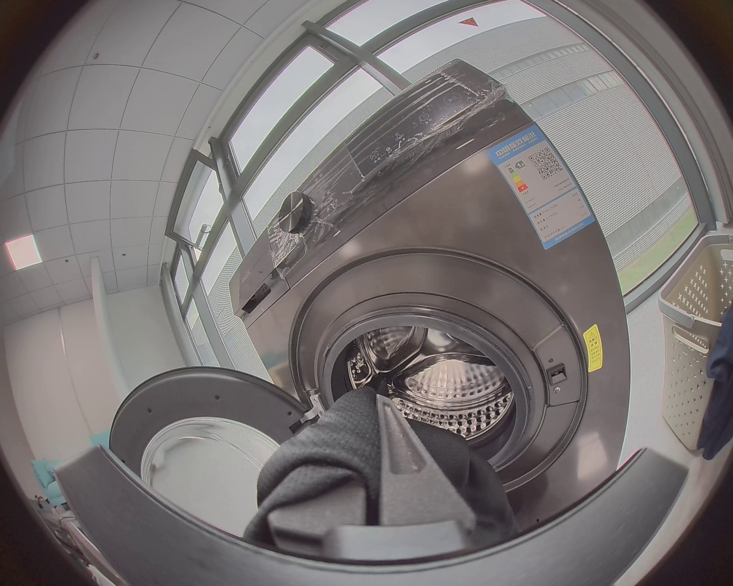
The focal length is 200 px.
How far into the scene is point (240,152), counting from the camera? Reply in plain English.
Looking through the camera, point (240,152) is about 140.4 centimeters away.
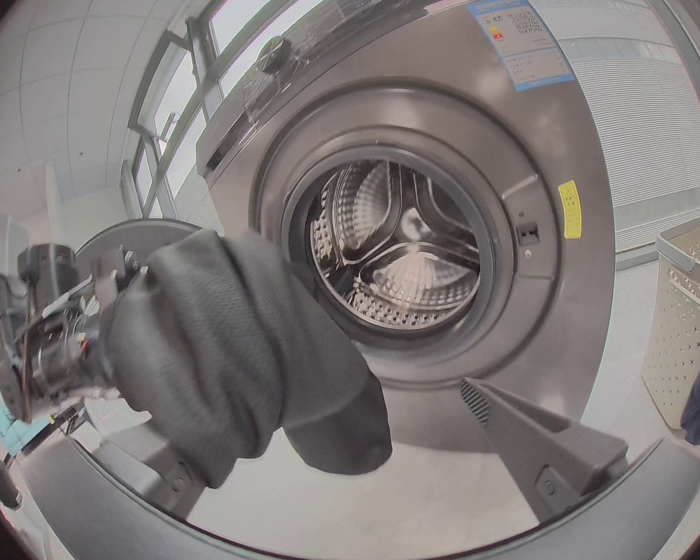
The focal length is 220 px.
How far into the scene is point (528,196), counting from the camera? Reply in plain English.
Looking through the camera, point (528,196) is about 15.9 centimeters away.
